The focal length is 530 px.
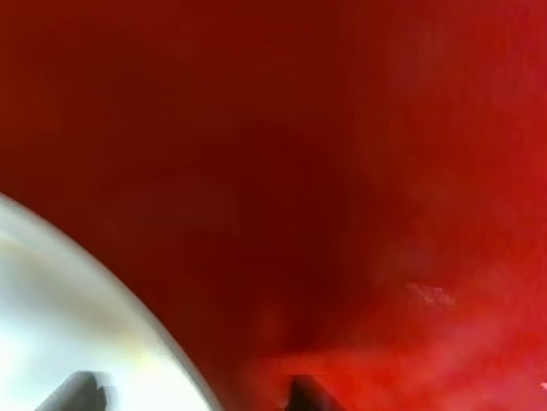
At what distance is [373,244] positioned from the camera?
0.111 metres

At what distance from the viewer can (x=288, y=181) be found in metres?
0.109

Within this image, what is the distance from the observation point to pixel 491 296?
11.2cm

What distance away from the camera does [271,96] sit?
4.21 inches

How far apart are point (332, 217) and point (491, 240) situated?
0.031 meters

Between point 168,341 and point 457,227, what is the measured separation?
0.062m

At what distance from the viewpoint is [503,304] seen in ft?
0.369

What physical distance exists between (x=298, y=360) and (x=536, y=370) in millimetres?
46

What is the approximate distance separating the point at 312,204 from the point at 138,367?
4.8 cm

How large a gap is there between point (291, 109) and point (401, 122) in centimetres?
2.1

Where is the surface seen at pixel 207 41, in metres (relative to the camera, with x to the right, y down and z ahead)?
(-0.013, -0.033, 0.105)

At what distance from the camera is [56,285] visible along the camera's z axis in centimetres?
10.3

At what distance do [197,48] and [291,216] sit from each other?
0.039 meters

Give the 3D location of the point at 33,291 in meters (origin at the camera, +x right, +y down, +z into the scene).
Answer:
(-0.049, 0.018, 0.102)

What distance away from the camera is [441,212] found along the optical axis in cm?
11.0

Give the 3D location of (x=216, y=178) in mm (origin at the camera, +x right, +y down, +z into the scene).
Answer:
(-12, -6, 109)

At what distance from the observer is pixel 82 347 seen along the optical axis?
104 millimetres

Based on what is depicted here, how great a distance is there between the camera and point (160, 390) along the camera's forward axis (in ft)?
0.346
